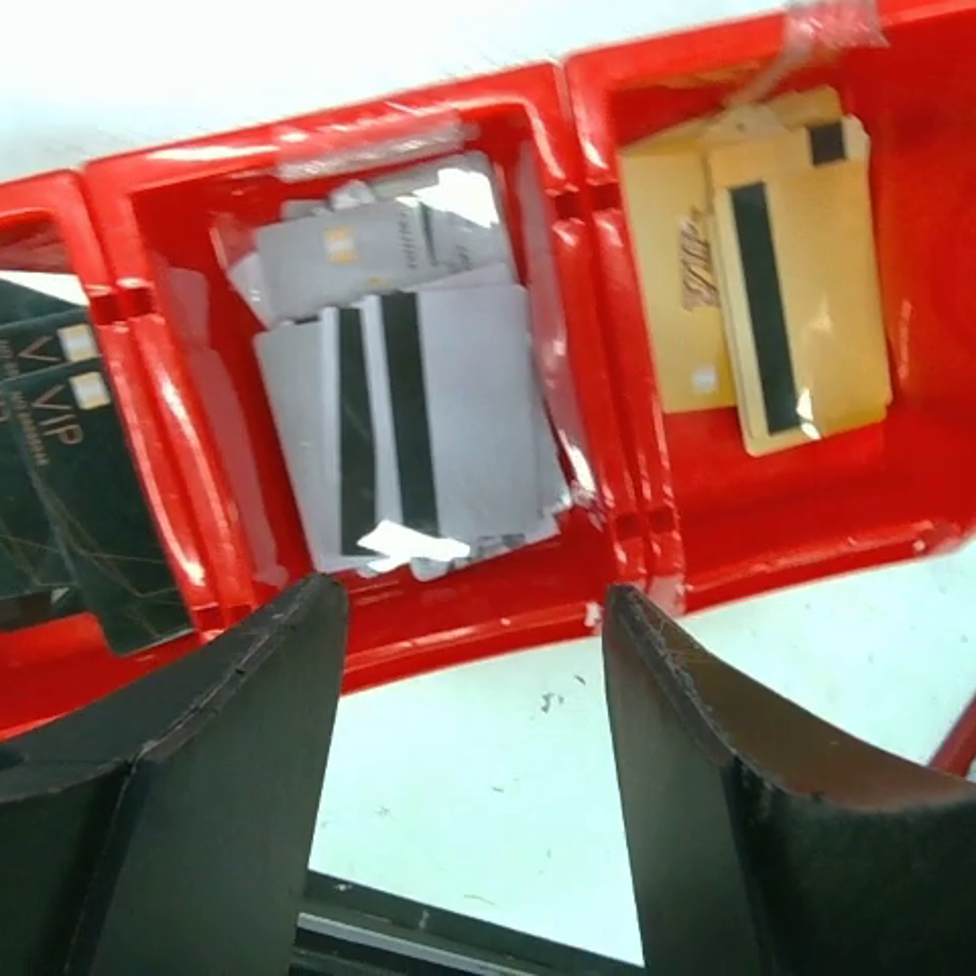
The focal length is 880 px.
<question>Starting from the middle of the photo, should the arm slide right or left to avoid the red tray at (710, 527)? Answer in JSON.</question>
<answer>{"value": "left"}</answer>
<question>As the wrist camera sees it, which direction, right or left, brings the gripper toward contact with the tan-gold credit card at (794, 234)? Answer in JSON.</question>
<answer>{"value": "right"}</answer>
